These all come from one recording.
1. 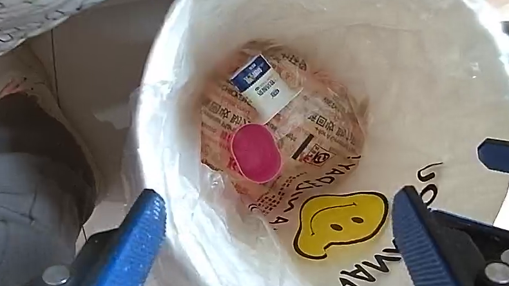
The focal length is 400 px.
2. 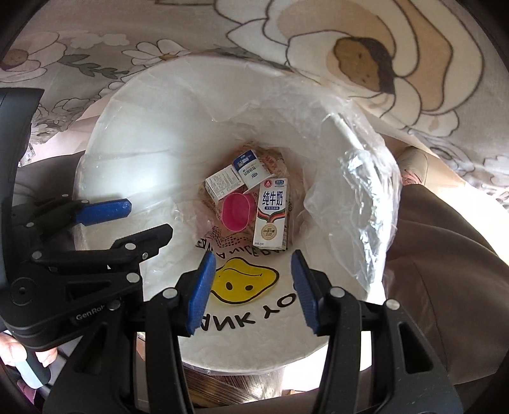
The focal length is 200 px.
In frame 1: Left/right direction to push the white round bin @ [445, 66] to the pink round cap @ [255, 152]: left.
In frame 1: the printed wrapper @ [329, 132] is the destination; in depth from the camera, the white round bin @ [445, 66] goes farther
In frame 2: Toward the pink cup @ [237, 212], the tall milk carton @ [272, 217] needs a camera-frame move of 6.0 cm to the left, 0.7 cm up and 2.8 cm forward.
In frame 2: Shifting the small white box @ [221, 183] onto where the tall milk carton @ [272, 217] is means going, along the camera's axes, 8.8 cm to the right, 5.9 cm down and 2.4 cm back.
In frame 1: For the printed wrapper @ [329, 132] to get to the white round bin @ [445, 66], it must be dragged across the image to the right.
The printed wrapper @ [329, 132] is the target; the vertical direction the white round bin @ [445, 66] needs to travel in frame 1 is down.
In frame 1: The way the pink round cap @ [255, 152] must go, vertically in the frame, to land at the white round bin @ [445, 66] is up.
